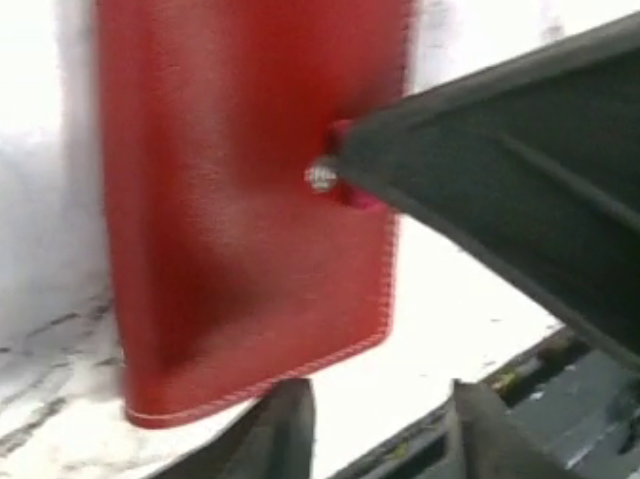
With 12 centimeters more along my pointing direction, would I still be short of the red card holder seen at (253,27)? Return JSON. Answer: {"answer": false}
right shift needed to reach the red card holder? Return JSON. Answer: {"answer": false}
